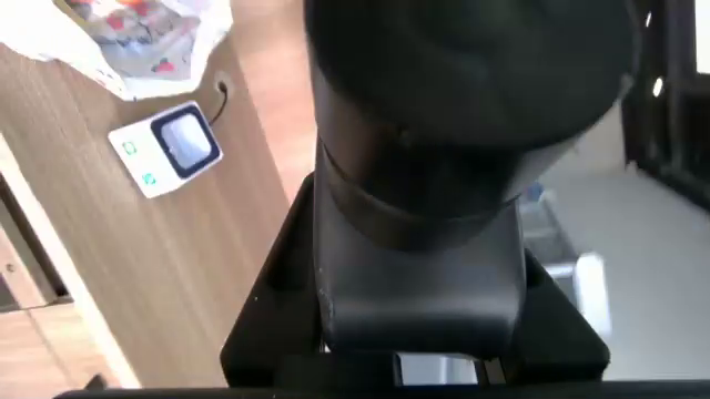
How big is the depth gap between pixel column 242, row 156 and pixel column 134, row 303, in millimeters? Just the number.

286

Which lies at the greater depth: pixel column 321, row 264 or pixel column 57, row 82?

pixel column 57, row 82

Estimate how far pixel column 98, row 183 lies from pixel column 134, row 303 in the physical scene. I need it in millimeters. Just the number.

156

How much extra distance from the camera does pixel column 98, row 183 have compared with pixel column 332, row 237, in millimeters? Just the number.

368

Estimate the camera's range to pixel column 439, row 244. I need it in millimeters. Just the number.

66

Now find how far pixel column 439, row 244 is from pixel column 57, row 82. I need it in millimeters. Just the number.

523

